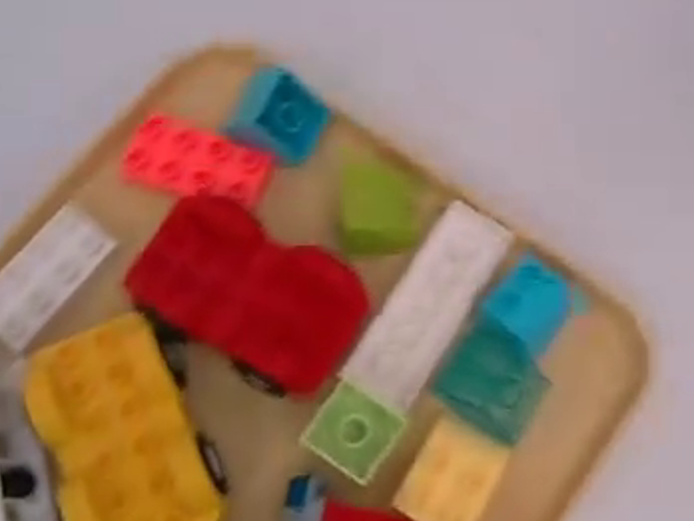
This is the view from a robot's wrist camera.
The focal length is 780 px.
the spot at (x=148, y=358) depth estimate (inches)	12.8
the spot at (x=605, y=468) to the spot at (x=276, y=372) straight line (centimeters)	14.9
